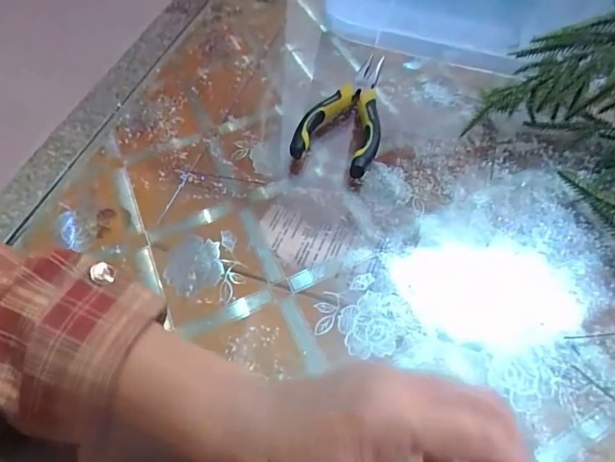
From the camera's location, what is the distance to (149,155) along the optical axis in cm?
37.4

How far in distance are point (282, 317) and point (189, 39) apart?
0.32m

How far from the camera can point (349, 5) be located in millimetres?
495

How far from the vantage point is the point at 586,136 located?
41.1 centimetres

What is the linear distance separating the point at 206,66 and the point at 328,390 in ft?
1.18

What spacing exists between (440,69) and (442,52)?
0.058 feet

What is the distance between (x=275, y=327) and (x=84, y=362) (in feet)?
0.40

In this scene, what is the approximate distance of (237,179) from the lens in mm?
367

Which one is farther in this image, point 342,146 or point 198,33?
point 198,33

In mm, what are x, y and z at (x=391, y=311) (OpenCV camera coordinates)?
(56, 54, 315)

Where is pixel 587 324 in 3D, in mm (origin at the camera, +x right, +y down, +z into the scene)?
(185, 62, 320)

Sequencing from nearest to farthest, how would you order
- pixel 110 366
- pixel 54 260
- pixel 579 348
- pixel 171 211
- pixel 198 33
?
1. pixel 110 366
2. pixel 54 260
3. pixel 579 348
4. pixel 171 211
5. pixel 198 33

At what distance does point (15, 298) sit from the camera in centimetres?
21.7

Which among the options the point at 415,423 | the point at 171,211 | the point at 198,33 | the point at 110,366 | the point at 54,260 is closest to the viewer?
the point at 415,423

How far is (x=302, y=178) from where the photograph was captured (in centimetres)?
37.7

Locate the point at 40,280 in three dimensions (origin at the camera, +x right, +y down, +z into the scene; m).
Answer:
(-0.135, 0.025, 0.225)

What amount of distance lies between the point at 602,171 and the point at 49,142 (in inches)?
45.18

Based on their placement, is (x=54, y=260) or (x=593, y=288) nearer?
(x=54, y=260)

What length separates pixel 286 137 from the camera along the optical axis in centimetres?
39.8

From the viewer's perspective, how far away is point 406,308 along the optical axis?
31.6cm

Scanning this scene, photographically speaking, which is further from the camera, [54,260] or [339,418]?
[54,260]

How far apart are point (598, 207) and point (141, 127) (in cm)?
37.3

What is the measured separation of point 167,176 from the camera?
36.1 centimetres
